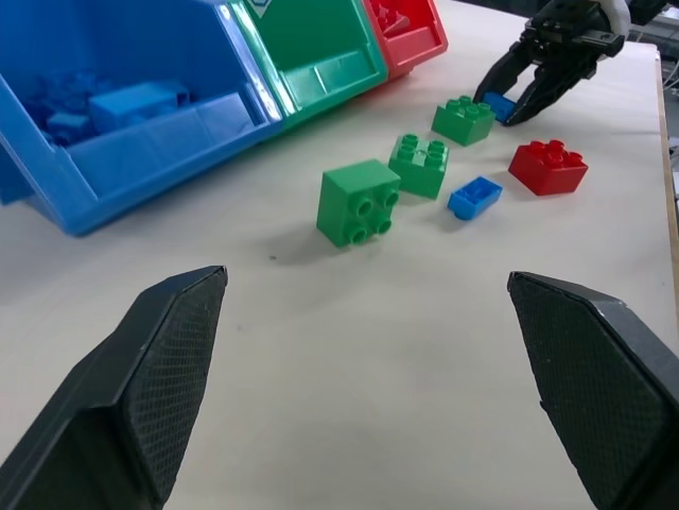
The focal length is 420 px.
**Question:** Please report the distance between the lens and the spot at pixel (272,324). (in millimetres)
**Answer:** The spot at pixel (272,324) sits about 157 millimetres away.

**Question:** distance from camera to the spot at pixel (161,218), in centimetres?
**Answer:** Maybe 19.4 centimetres.

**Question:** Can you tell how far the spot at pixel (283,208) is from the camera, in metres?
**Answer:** 0.212 metres, roughly.

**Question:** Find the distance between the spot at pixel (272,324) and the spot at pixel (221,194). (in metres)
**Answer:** That's roughly 0.088 metres.

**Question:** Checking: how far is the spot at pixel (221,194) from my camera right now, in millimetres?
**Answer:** The camera is 214 millimetres from the spot at pixel (221,194).

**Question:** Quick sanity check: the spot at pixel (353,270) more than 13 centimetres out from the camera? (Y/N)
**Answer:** Y.

